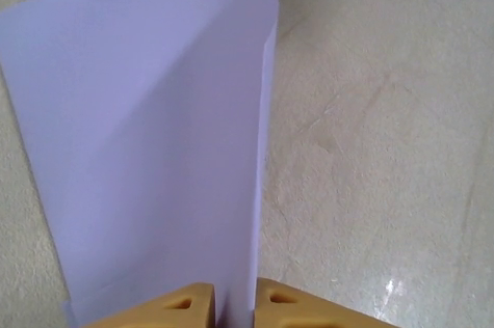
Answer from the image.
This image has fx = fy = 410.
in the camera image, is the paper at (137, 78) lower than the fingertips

No.

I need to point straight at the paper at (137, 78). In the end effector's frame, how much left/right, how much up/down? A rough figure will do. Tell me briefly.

Move 31 mm left and 33 mm up.

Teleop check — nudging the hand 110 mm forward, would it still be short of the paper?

no

